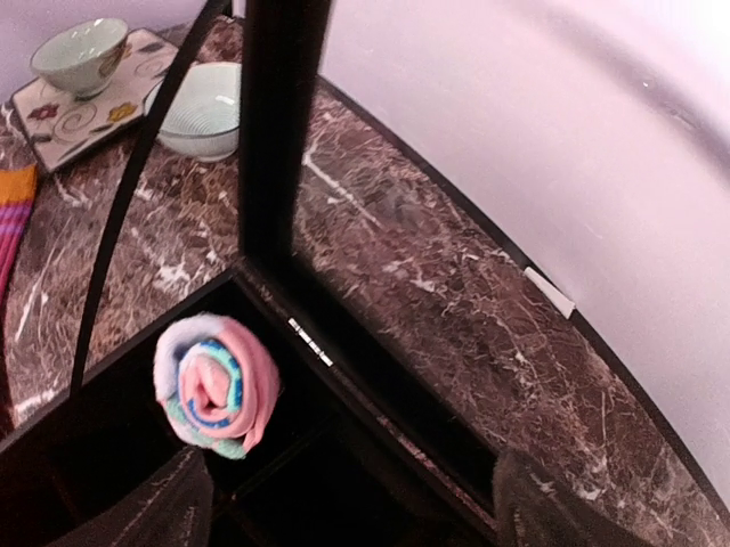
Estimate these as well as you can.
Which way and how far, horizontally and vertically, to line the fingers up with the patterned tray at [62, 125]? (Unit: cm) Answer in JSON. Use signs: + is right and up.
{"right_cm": -31.5, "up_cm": 9.4}
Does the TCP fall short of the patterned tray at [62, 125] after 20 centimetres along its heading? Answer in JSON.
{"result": true}
